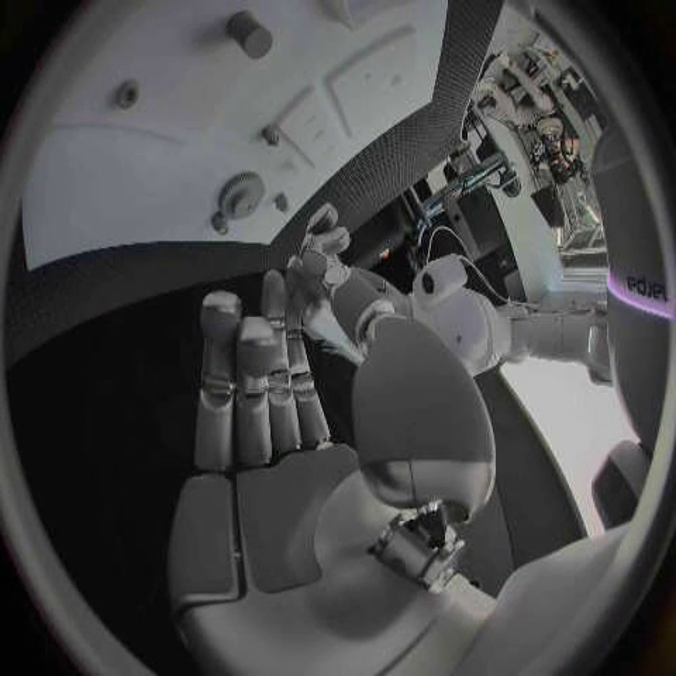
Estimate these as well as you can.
Which would the camera see as farther away: point (366, 161) or point (204, 214)?
=> point (366, 161)
need distance point (366, 161) to point (318, 183)
A rough figure will do.
=> 105 mm
What is the distance between the camera and point (218, 183)? A rough figure will do.
=> 157 mm
Say the depth of point (271, 180). A rough figure will do.
=> 210 mm
